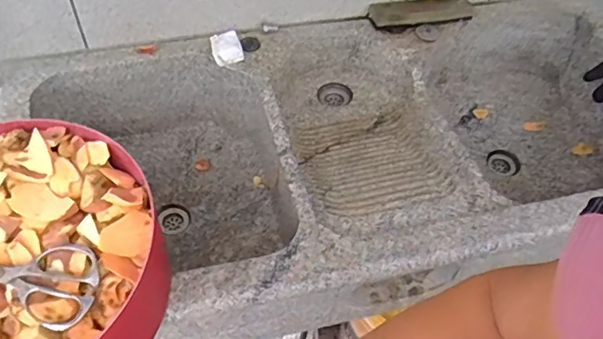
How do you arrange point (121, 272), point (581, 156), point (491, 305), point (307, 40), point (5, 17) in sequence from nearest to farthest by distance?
point (491, 305), point (121, 272), point (5, 17), point (307, 40), point (581, 156)

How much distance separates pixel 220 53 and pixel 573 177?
0.772 m

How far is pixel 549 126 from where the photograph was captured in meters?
1.204

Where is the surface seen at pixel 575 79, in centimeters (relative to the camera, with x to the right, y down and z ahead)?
(60.8, -19.7, 119.7)

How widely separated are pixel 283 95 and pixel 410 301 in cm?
45.3

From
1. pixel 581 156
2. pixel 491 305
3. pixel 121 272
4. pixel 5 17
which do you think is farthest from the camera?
pixel 581 156

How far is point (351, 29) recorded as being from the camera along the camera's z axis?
1053 mm

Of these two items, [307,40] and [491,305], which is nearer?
[491,305]

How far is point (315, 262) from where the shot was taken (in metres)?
0.721

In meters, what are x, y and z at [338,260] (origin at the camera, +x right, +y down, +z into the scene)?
(0.051, 0.127, 0.728)

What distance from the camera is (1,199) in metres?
0.640

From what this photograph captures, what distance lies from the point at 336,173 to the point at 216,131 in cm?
32.7

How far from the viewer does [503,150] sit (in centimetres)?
116.4

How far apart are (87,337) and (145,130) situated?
55.4 cm

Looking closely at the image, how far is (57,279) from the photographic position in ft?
1.962

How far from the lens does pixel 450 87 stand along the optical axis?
1.248 meters

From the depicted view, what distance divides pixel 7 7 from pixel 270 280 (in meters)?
0.613

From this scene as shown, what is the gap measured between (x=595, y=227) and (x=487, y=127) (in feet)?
3.070

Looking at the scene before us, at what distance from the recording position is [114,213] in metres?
0.637

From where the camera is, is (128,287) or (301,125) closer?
(128,287)

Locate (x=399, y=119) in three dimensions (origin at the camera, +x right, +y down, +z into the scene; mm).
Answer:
(186, -93, 1010)

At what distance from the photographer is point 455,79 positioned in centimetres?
123.9

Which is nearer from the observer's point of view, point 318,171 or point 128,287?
point 128,287
